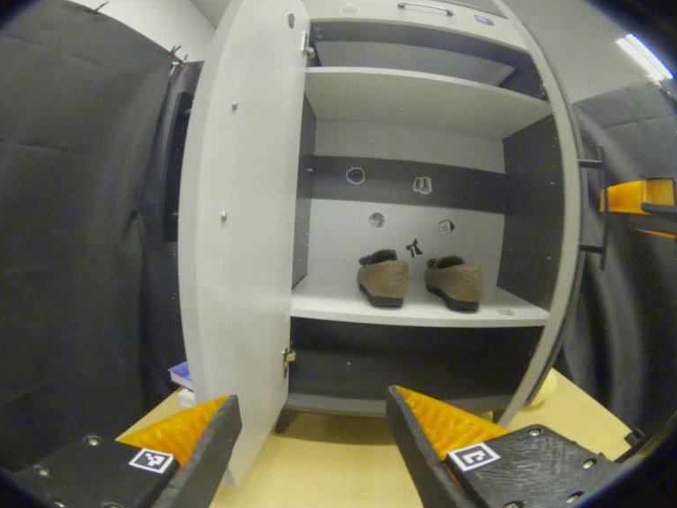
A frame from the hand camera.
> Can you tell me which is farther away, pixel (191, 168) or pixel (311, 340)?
pixel (311, 340)
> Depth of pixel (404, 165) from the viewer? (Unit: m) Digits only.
0.669
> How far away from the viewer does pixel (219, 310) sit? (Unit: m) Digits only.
0.202
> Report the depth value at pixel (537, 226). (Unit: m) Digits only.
0.523
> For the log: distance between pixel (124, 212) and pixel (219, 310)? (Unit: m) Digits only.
0.965
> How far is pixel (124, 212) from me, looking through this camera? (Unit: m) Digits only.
0.829
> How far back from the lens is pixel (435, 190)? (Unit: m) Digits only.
0.676
